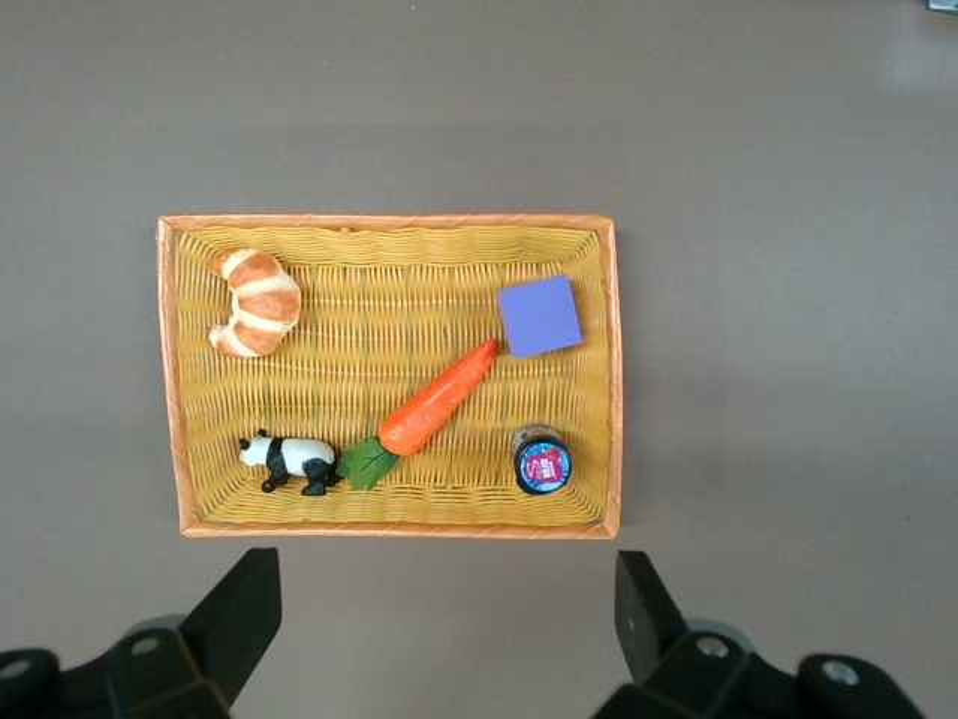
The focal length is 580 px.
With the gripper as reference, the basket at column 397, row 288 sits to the left.
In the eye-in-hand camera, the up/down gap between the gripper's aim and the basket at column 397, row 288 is 0.102 m up.
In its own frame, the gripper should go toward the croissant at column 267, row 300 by 0.182 m left and 0.089 m up.
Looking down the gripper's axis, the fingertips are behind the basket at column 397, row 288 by 0.406 m.
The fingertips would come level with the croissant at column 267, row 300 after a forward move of 0.356 m.
